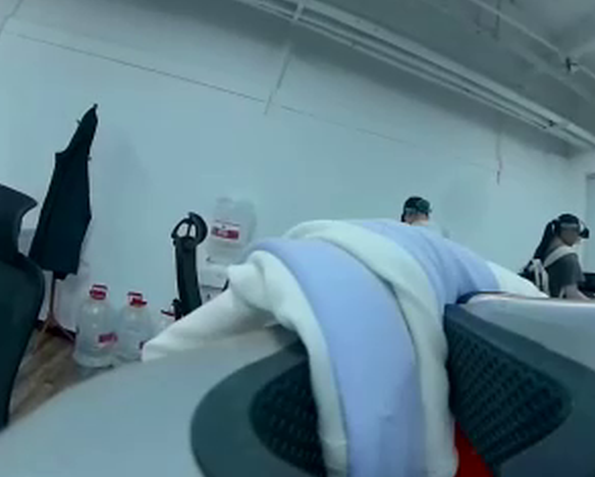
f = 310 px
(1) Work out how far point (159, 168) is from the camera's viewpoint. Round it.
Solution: 2.2 m
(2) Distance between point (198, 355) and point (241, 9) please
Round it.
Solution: 2.9 m
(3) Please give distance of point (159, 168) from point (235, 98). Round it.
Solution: 0.8 m
